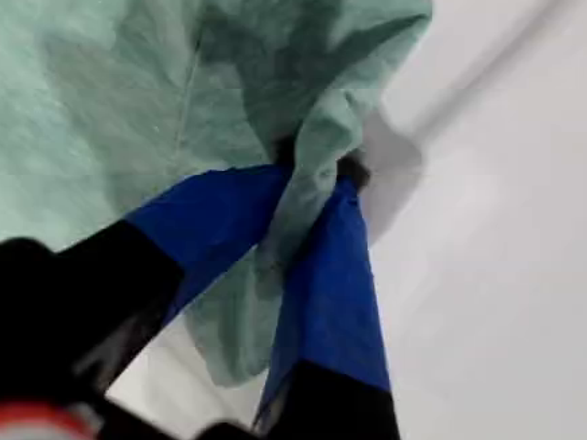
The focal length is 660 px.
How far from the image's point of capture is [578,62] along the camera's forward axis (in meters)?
0.161

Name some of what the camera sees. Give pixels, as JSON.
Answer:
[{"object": "white table", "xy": [583, 300]}, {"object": "tshirt", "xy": [86, 45]}]

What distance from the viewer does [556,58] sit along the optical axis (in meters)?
0.161

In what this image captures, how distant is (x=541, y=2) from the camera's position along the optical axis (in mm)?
155

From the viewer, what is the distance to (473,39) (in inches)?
6.41

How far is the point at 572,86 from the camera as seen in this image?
0.164 meters
